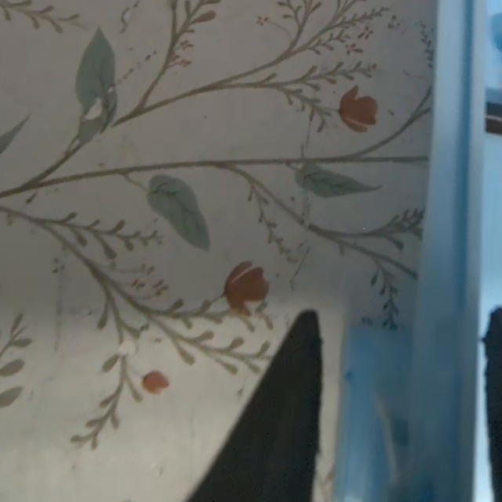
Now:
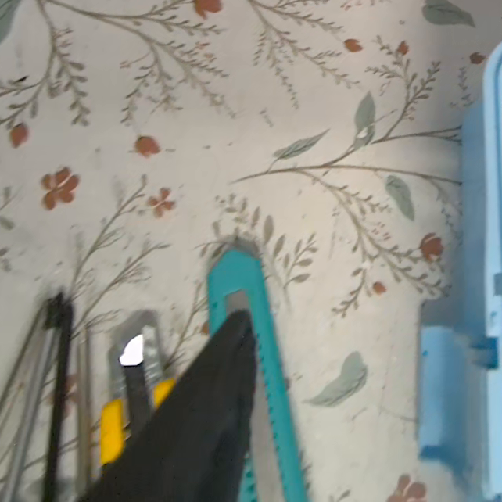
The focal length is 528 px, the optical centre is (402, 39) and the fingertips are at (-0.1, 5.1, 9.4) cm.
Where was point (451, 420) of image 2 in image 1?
out of view
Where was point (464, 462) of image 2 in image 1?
out of view
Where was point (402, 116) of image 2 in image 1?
[167, 63]
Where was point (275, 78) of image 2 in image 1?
out of view
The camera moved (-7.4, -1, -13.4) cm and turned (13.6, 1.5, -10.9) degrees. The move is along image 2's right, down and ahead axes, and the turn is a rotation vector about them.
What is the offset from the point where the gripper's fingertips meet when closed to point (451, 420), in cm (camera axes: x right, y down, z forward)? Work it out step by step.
In image 1: out of view, so can't triangulate
Estimated depth: about 21.4 cm
Right of the camera: about 2.0 cm
Down from the camera: about 14.4 cm
From the fingertips = (right, down, depth) - fingertips = (2.0, 14.4, 21.4) - (-0.1, 5.1, 9.4) = (2.1, 9.3, 12.0) cm
Between the fingers? no
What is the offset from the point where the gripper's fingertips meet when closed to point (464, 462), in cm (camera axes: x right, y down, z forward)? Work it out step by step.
In image 1: out of view, so can't triangulate
Estimated depth: about 19.4 cm
Right of the camera: about 2.3 cm
Down from the camera: about 14.6 cm
From the fingertips = (right, down, depth) - fingertips = (2.3, 14.6, 19.4) - (-0.1, 5.1, 9.4) = (2.4, 9.5, 10.0) cm
Between the fingers? no
